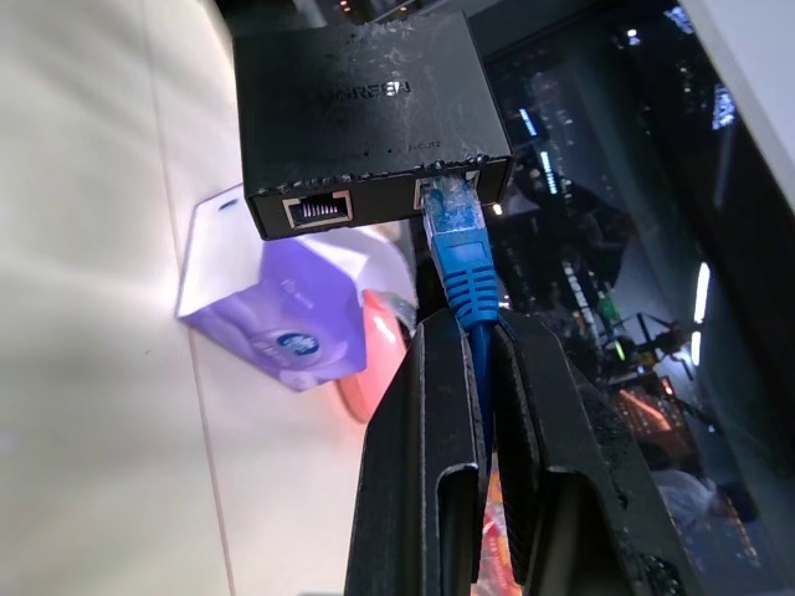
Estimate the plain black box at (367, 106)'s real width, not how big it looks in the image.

The plain black box at (367, 106) is roughly 6.0cm across.

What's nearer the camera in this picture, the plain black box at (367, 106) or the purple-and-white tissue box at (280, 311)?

For the plain black box at (367, 106) versus the purple-and-white tissue box at (280, 311), closer to the camera is the plain black box.

